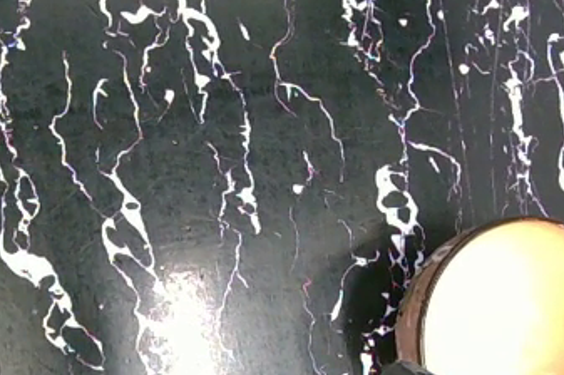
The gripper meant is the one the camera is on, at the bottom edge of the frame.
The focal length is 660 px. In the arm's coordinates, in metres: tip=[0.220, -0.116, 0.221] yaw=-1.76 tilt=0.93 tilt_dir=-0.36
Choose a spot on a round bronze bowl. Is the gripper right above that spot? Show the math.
Round bronze bowl: at (514, 312)
Spot straight below the gripper: (112, 330)
Gap right in the picture ≈ 0.232 m
Gap up in the picture ≈ 0.012 m
Picture right, in the arm's axes = (cos(yaw), sin(yaw)) = (cos(-1.76), sin(-1.76)) = (-0.188, -0.982)
Picture up, in the arm's axes = (-sin(yaw), cos(yaw)) = (0.982, -0.188)
Move = gap right * picture right + gap up * picture up = 0.232 * (-0.188, -0.982) + 0.012 * (0.982, -0.188) = (-0.032, -0.230) m
Goal = tip + move = (0.220, -0.116) + (-0.032, -0.230) = (0.188, -0.346) m
Distance to move = sqrt((-0.032)^2 + (-0.230)^2) = 0.232 m
Lined up (within 0.02 m)? 0.232 >= 0.02, so no
